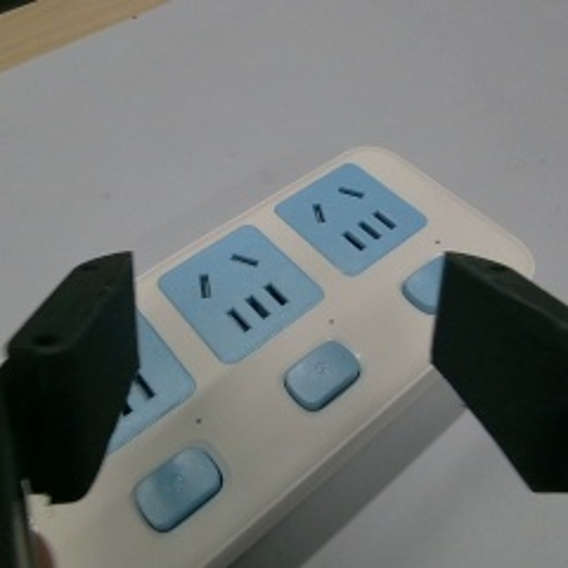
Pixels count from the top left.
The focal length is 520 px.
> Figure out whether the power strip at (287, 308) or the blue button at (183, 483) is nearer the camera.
blue button
